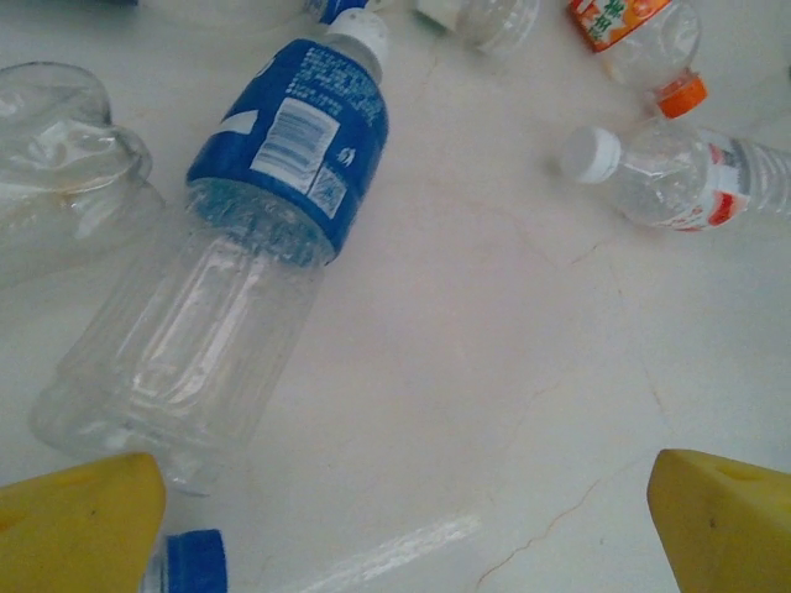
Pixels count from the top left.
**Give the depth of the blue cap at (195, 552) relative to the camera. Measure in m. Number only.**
0.152

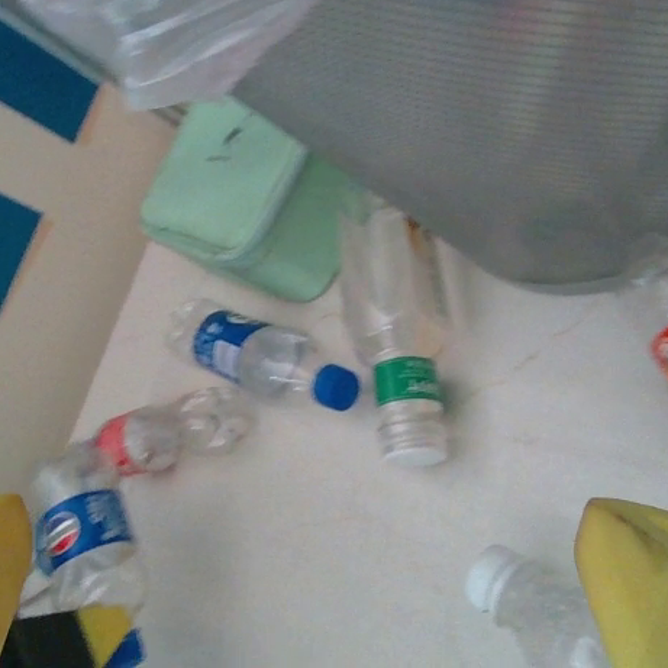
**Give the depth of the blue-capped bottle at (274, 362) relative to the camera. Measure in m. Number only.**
0.431

